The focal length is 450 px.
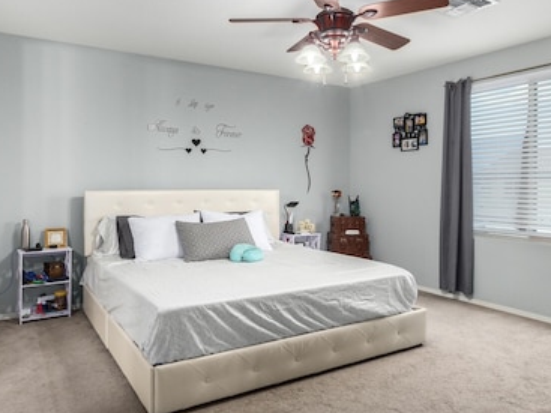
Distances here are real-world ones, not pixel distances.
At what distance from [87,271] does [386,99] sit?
3.86 meters

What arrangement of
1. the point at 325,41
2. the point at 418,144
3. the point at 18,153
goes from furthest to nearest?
1. the point at 418,144
2. the point at 18,153
3. the point at 325,41

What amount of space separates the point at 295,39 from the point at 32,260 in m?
3.05

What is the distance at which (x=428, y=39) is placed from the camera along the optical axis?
3903 mm

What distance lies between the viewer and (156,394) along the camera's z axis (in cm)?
228

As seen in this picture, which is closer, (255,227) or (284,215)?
(255,227)

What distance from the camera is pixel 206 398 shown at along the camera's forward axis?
2.43 metres

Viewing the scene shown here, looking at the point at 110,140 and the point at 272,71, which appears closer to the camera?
the point at 110,140

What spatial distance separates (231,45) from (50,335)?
2897 millimetres

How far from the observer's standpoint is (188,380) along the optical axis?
236 cm

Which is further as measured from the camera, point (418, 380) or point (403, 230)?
point (403, 230)

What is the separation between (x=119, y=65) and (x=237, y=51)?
3.82ft

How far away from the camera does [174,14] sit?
3278 millimetres

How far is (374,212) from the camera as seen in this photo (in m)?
5.64

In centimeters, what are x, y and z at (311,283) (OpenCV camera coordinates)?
(23, 49, 291)

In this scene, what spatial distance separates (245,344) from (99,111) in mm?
2786

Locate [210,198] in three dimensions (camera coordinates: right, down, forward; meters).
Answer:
(-0.68, -0.09, 4.69)

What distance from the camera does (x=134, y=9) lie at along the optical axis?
320cm

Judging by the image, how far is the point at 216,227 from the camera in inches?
151

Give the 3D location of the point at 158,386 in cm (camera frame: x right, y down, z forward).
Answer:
(-59, 90, 228)

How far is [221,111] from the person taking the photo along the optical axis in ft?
16.0

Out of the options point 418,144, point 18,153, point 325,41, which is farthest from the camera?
point 418,144

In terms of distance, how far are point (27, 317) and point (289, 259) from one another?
7.47 feet
